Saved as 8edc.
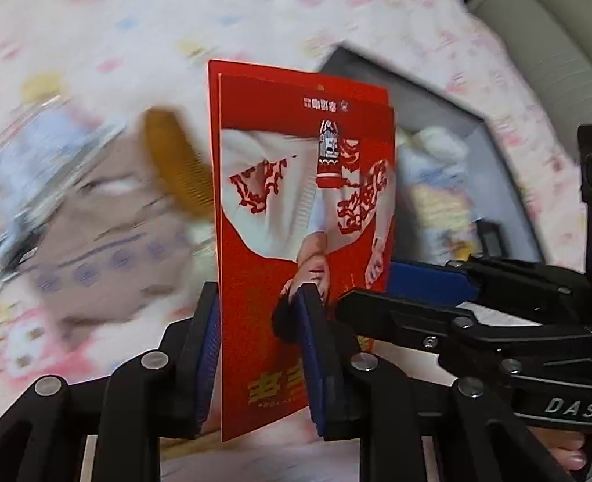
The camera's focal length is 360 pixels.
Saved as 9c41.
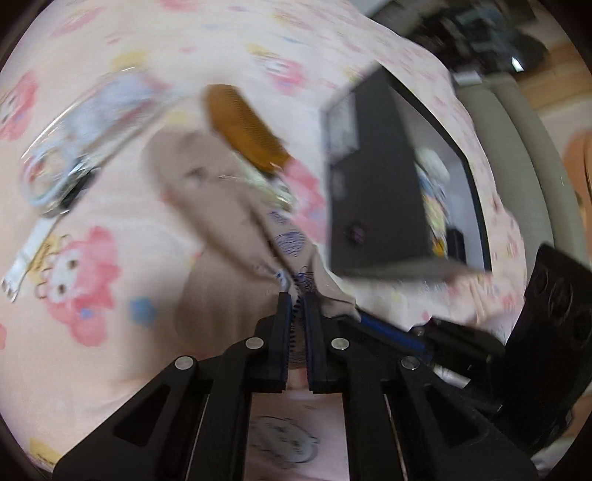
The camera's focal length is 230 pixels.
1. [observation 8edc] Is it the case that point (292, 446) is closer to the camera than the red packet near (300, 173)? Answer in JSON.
{"result": false}
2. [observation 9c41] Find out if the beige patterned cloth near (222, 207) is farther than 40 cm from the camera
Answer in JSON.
{"result": false}
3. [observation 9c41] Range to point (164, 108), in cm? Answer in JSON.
{"result_cm": 15.5}
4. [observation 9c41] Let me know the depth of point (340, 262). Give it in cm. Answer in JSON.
{"result_cm": 22.0}
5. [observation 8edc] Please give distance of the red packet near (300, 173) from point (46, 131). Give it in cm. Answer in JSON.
{"result_cm": 21.4}
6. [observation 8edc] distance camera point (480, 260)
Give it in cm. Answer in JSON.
{"result_cm": 17.9}
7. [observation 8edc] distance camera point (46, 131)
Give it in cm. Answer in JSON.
{"result_cm": 21.1}
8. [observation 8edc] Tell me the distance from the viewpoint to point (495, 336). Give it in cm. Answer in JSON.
{"result_cm": 10.7}
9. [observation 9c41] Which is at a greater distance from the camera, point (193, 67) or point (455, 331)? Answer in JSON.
{"result": "point (193, 67)"}
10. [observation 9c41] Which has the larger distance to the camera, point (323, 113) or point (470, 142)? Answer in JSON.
{"result": "point (470, 142)"}
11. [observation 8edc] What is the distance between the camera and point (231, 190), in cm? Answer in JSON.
{"result_cm": 11.2}
